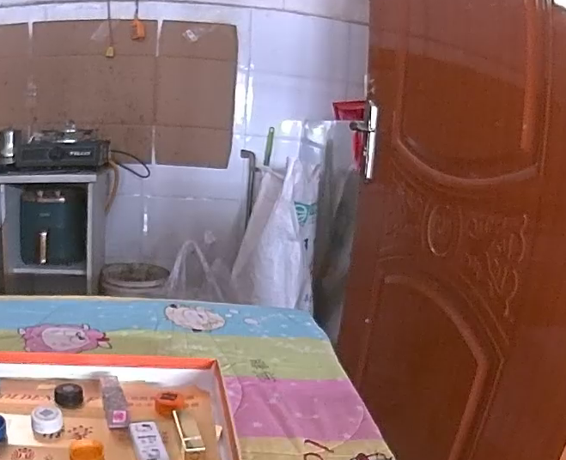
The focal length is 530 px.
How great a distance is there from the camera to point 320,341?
0.742 m

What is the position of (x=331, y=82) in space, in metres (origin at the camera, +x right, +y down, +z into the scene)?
(0.244, -0.684, 2.394)

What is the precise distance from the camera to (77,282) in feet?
6.220

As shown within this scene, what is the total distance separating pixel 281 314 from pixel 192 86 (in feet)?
5.482

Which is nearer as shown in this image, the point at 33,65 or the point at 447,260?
the point at 447,260

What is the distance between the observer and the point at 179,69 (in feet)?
7.376

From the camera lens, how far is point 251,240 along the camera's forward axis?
5.974 feet

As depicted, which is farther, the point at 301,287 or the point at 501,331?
the point at 301,287

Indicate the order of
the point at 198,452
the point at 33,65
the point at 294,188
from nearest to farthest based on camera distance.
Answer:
the point at 198,452, the point at 294,188, the point at 33,65

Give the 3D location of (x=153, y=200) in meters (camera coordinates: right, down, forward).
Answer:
(-0.552, -0.136, 2.262)

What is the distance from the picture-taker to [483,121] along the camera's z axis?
2.623 ft

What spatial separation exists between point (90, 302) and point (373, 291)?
0.651 meters

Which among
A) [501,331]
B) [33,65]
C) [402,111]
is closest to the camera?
[501,331]

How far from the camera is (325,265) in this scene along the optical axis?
1.920 metres

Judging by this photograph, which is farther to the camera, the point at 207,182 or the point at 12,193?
the point at 207,182

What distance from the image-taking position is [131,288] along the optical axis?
6.499 feet

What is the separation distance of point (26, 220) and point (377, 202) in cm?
132.3

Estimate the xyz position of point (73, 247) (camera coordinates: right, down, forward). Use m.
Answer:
(-0.778, 0.049, 1.886)

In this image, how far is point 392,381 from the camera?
1041 mm

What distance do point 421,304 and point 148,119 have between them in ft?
5.404

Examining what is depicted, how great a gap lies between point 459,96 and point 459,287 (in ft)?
1.060

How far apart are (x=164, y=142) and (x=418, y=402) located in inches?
67.08

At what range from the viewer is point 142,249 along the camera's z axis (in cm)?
227.3
